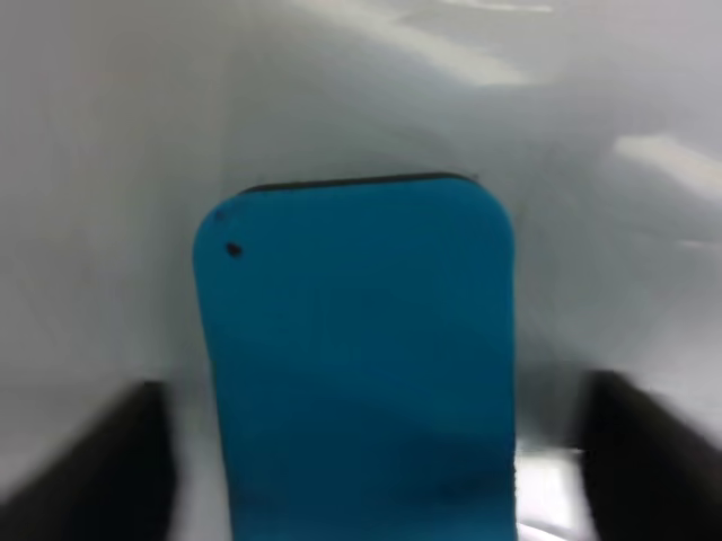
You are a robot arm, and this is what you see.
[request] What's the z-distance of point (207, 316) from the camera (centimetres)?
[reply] ~10.6 centimetres.
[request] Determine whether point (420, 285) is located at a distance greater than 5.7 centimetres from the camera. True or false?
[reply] True.
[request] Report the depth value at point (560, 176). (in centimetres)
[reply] ~11.6 centimetres.
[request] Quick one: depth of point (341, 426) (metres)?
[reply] ~0.108 metres.
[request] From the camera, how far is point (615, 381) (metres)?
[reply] ~0.118 metres.
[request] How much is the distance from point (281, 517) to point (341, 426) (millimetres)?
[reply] ~19 millimetres.
